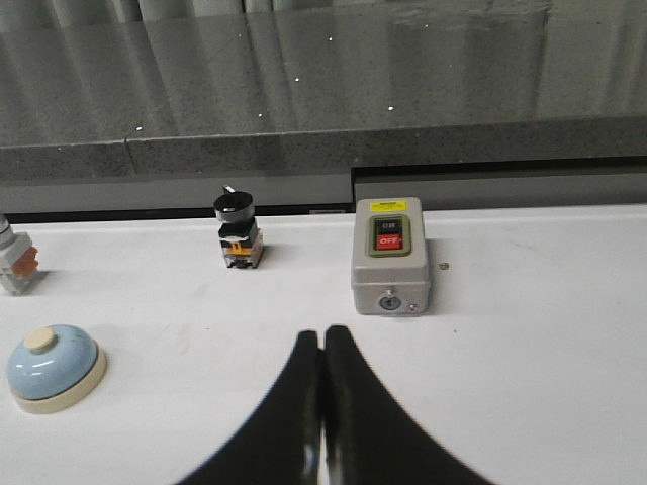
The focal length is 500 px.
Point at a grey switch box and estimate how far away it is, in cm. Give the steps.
Location: (391, 275)
Endpoints: (353, 255), (428, 255)
Size in pixels = 428 − 353 = 75 px
Real size ≈ 5.6 cm
Depth = focal length × real size ÷ size in pixels = 500 × 5.6 ÷ 75 = 37.3 cm
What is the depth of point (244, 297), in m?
0.43
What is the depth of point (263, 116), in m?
0.52
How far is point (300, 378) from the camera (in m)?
0.09
